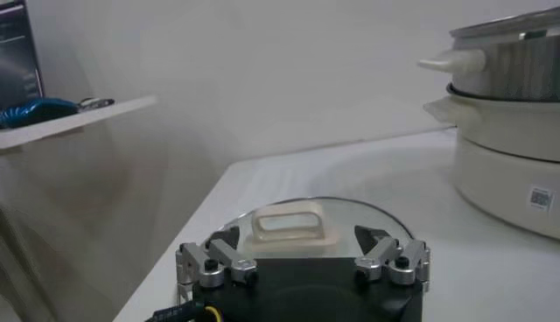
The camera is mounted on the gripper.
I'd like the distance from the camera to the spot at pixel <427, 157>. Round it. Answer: Looking through the camera, the spot at pixel <427, 157> is about 55 centimeters away.
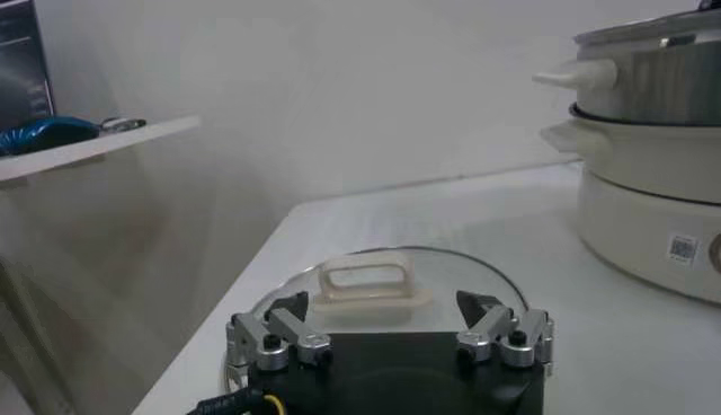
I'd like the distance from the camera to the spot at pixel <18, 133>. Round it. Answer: Looking through the camera, the spot at pixel <18, 133> is about 40 centimeters away.
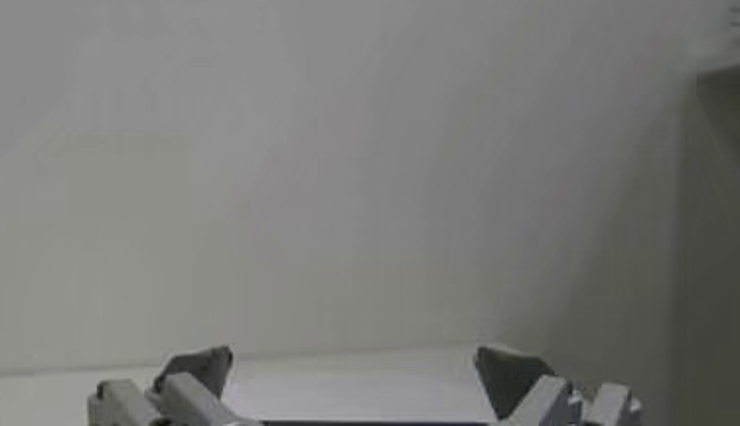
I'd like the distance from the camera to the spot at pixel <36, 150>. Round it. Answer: Looking through the camera, the spot at pixel <36, 150> is about 61 centimeters away.
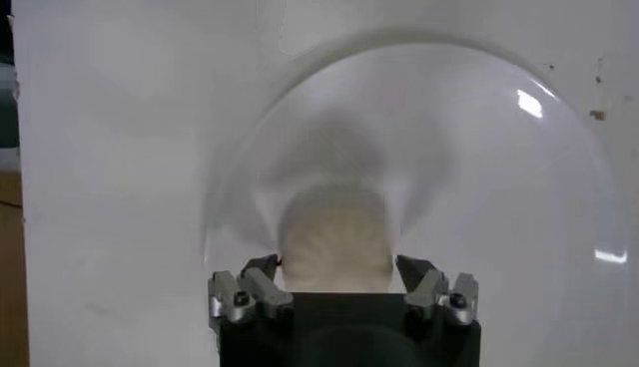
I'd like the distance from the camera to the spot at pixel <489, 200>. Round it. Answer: Looking through the camera, the spot at pixel <489, 200> is about 26 centimeters away.
